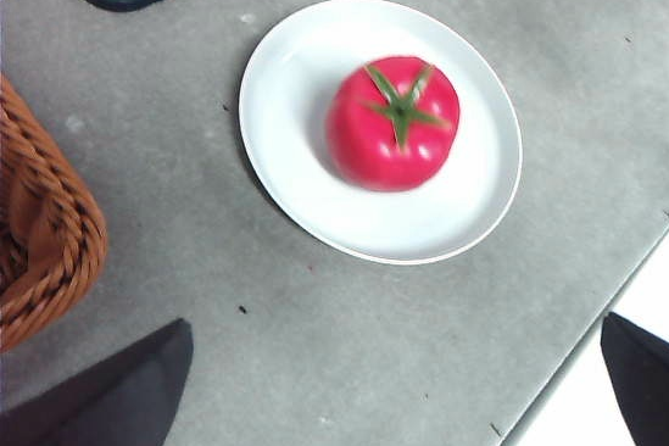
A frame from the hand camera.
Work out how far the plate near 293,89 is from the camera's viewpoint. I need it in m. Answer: 0.354
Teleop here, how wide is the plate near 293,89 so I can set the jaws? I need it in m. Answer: 0.190
